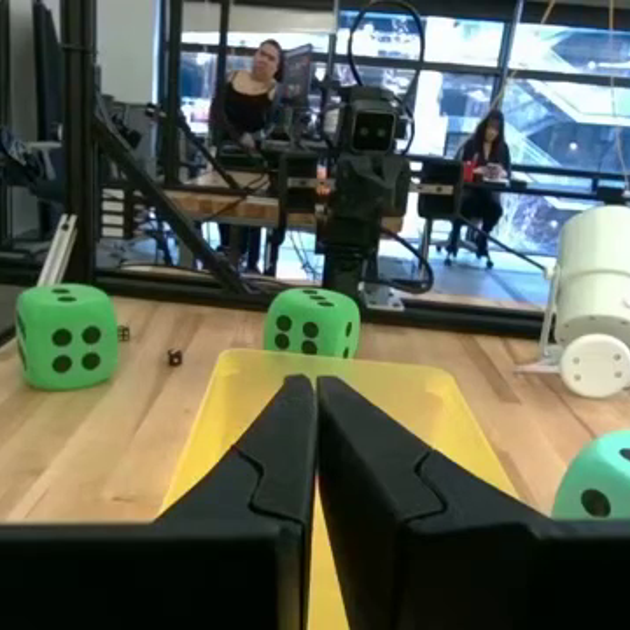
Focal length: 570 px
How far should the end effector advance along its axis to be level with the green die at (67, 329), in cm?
Only counting the approach direction, the green die at (67, 329) is forward of the fingertip plane by 36.9 centimetres.
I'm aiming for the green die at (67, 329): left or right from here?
Compared with the jaws, the green die at (67, 329) is off to the left.
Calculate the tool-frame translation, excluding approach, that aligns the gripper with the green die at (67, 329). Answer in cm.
In gripper coordinates, pointing the fingers straight at the green die at (67, 329) calls for a shift of 18.7 centimetres left and 13.3 centimetres down.
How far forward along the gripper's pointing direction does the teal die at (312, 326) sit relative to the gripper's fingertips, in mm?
Looking down the gripper's axis, the fingertips are behind the teal die at (312, 326) by 393 millimetres.
